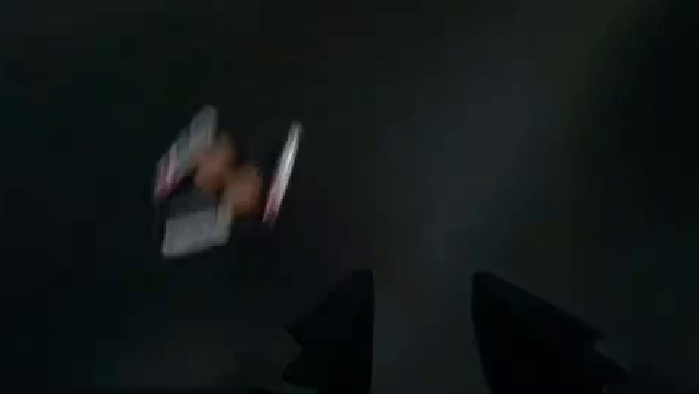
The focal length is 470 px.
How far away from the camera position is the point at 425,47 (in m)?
0.26

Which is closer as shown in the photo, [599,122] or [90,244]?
[90,244]

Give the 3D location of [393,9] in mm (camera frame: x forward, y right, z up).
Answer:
(264, 25, 104)

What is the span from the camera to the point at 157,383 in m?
0.24

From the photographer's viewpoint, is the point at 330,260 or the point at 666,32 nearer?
the point at 330,260

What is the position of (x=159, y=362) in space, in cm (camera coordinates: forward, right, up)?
(23.7, -9.4, -8.3)

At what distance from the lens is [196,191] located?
0.24m

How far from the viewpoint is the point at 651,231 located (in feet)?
0.90

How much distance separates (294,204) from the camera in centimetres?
25.1

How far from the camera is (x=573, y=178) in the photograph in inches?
10.64

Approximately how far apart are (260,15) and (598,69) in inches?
7.82

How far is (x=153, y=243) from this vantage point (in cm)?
24.1

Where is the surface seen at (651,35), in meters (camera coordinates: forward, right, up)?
(0.282, 0.188, 0.100)

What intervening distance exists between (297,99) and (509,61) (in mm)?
124

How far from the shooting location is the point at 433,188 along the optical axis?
0.26 metres

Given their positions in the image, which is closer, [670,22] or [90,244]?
[90,244]

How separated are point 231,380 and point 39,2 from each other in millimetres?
210

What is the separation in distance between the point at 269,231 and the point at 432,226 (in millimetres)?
88

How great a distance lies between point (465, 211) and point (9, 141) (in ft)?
0.77

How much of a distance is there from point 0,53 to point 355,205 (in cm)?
18.8

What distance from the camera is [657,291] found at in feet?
0.89
